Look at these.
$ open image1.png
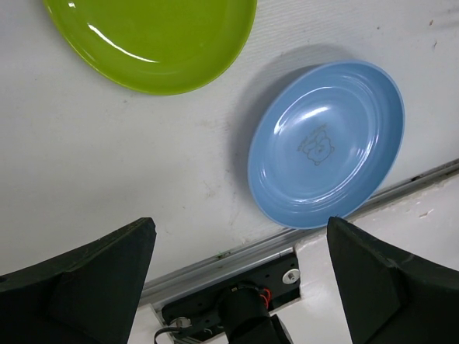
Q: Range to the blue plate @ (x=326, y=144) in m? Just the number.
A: 0.352
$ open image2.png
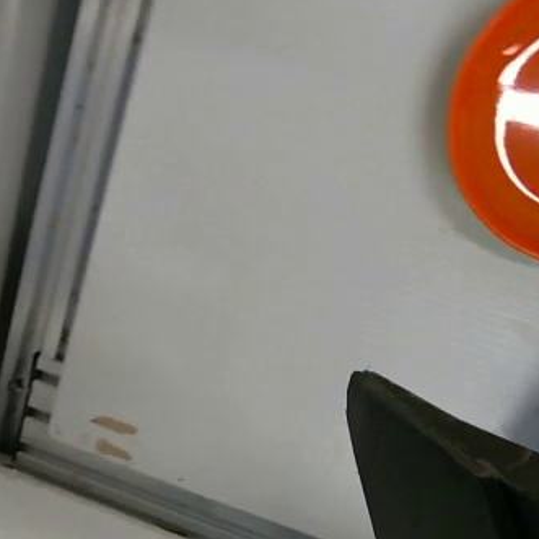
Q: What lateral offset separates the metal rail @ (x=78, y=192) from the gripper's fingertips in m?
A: 0.062 to the left
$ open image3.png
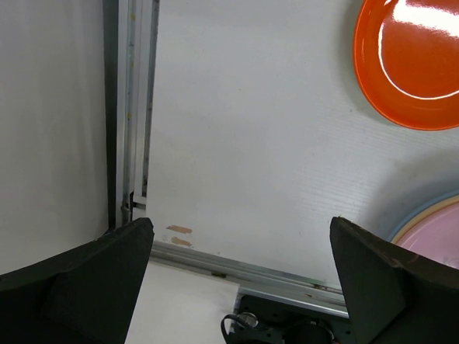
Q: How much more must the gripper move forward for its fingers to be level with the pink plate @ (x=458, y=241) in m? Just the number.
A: 0.085
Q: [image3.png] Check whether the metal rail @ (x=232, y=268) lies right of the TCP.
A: No.
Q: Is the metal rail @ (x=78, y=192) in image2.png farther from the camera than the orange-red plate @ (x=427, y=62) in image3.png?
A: Yes.
